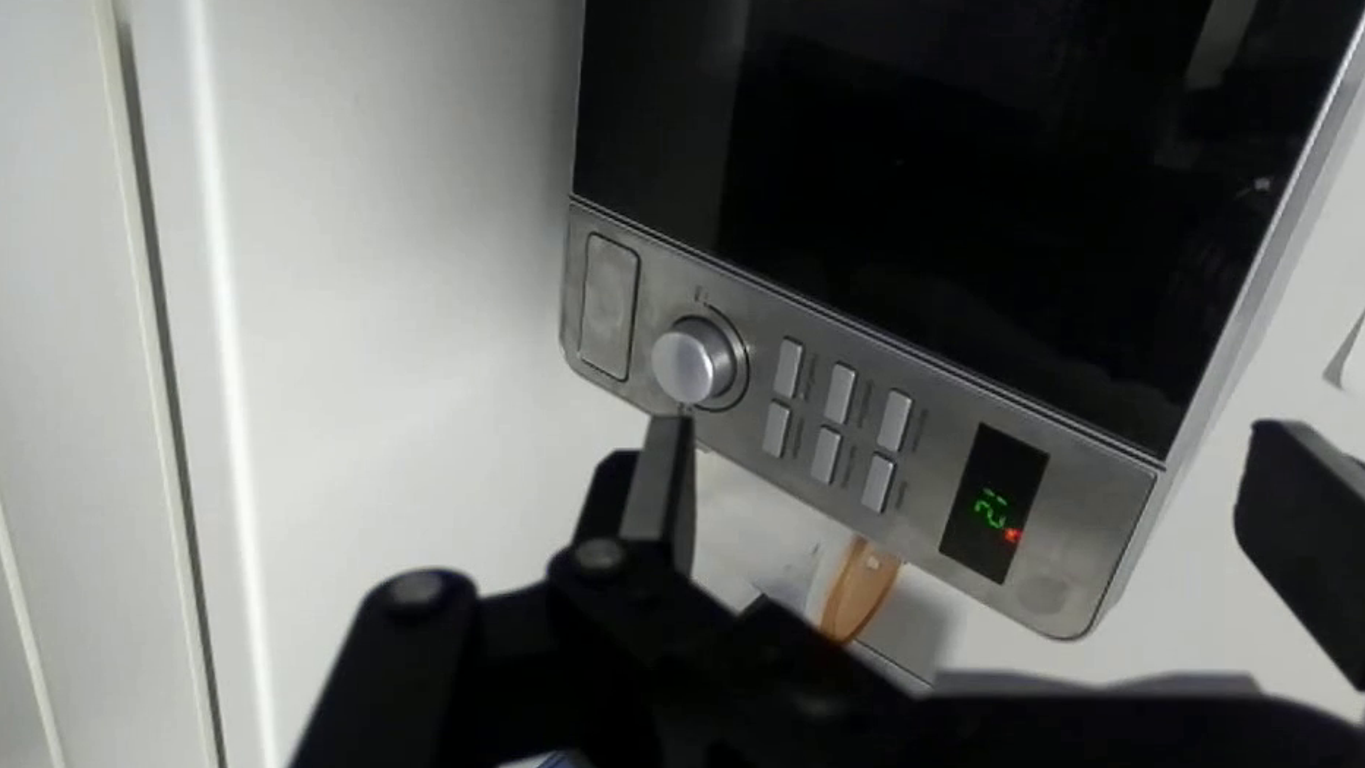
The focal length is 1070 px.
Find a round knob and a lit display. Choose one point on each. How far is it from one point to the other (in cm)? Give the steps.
Round knob: pixel (695, 363), depth: about 37.1 cm
Lit display: pixel (994, 505), depth: about 32.7 cm
Gap across the image: about 10.4 cm
Depth gap = 37.1 - 32.7 = 4.4 cm
Straight-line distance = sqrt(gap across the image^2 + depth gap^2) = sqrt(10.4^2 + 4.4^2) = 11.3 cm
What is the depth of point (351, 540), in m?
0.390
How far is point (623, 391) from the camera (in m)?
0.413
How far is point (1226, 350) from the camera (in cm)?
27.0
